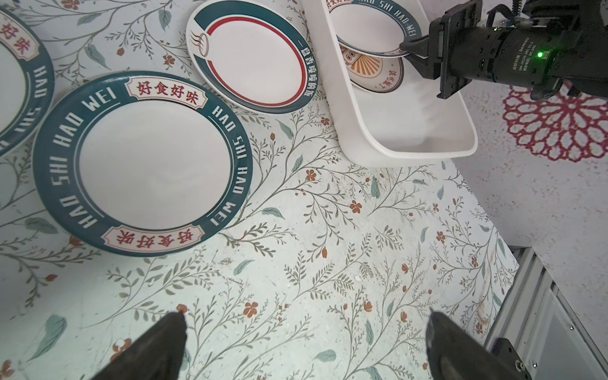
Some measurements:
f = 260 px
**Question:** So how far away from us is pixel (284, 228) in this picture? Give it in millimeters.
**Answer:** 301

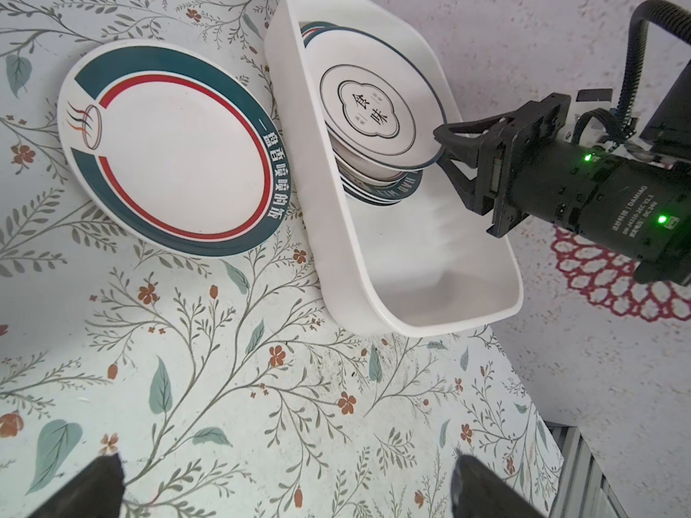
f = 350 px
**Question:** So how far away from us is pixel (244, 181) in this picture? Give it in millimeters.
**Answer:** 298

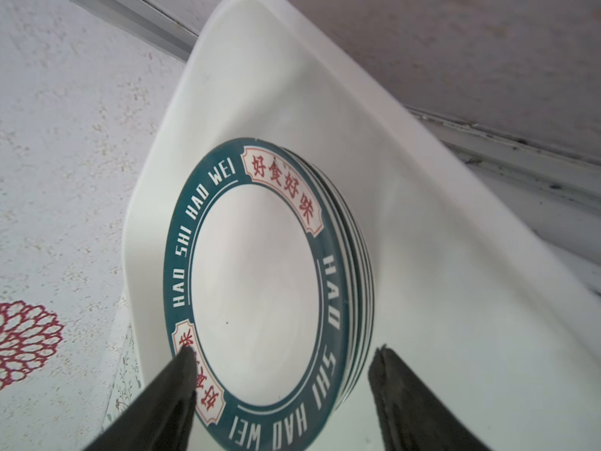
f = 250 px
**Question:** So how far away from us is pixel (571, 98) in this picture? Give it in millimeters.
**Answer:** 104

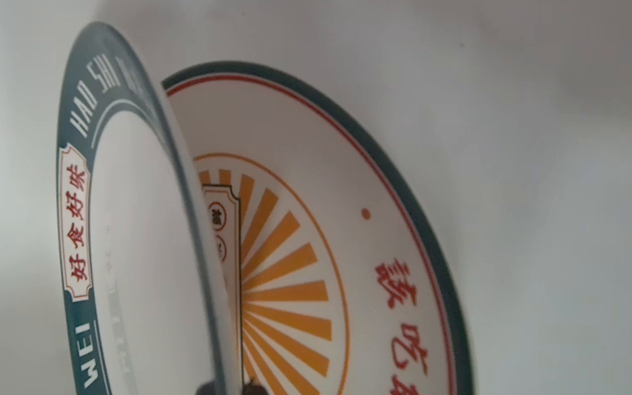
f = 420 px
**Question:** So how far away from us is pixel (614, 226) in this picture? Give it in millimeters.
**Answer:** 111

